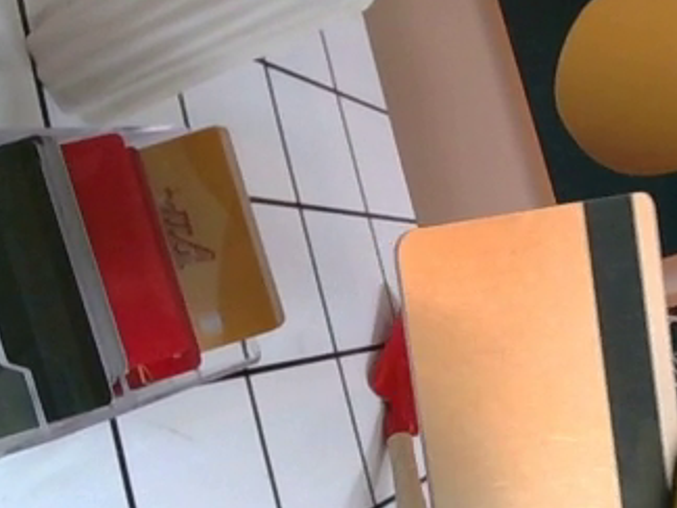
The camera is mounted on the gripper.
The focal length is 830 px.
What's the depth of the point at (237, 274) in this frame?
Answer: Estimated at 33.7 centimeters.
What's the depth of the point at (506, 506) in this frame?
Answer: Estimated at 11.3 centimeters.
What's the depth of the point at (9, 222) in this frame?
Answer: Estimated at 28.3 centimeters.
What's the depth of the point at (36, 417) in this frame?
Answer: Estimated at 27.4 centimeters.
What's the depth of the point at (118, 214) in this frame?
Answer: Estimated at 30.8 centimeters.
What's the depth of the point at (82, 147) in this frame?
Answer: Estimated at 30.8 centimeters.
